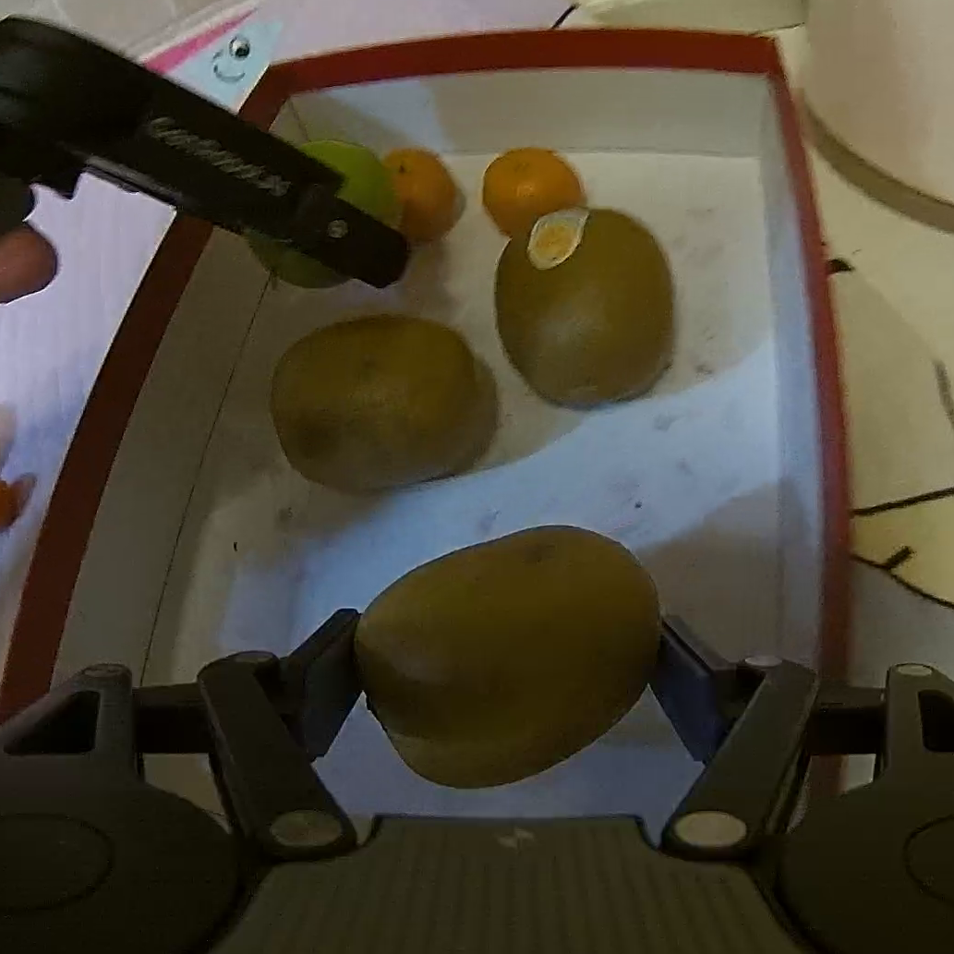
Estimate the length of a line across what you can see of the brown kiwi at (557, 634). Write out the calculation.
Actual size: about 5.6 cm
Edge pixels: (376, 716), (657, 590)
Size in the image = sqrt((657 - 376)^2 + (716 - 590)^2) = 308 px
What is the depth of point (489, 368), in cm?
24.6
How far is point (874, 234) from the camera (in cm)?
27.5
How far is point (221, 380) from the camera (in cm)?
26.0
